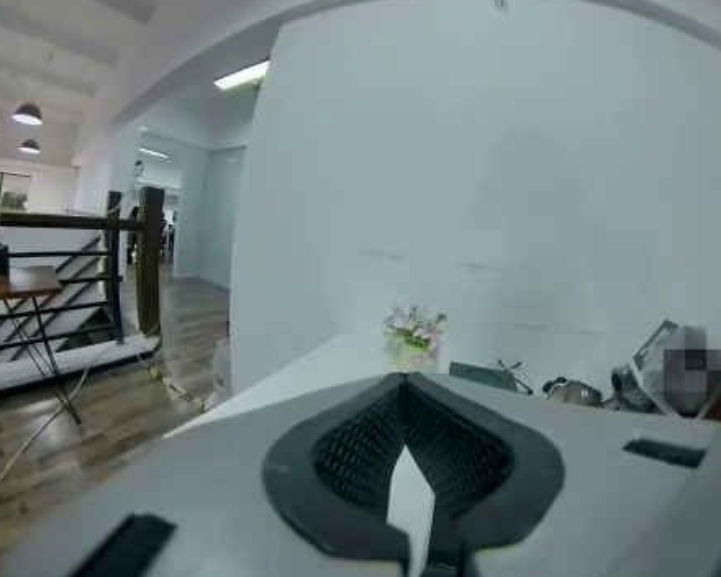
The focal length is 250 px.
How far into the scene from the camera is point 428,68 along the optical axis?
2.026 feet

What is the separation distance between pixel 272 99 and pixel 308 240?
0.688m

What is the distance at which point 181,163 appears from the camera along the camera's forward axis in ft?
13.714

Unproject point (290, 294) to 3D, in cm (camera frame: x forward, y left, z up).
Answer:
(94.8, 26.5, -2.4)

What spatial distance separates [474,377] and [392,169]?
638 mm

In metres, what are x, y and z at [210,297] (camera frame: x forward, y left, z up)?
(3.544, 2.250, -0.177)

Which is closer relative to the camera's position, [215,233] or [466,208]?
[466,208]

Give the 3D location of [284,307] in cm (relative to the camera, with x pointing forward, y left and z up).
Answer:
(97.0, 29.7, -7.6)

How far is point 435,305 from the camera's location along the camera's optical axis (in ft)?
2.384

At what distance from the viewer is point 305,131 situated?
841 mm

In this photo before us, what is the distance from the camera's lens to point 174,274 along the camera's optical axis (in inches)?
169.20

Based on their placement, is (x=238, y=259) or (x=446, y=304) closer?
(x=446, y=304)

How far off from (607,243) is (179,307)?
3937mm

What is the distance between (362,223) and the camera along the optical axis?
0.788 metres

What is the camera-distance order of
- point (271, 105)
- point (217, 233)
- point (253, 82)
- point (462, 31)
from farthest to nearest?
1. point (217, 233)
2. point (253, 82)
3. point (271, 105)
4. point (462, 31)

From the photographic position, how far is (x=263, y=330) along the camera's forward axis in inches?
40.85

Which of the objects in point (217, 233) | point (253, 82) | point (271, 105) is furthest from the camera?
point (217, 233)

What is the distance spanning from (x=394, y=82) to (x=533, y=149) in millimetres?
525

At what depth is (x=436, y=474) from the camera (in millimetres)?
83

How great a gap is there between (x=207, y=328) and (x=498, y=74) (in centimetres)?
312.2

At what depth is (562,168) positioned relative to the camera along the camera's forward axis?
0.509 m

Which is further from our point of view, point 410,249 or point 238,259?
point 238,259

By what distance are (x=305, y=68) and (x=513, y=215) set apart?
3.381ft
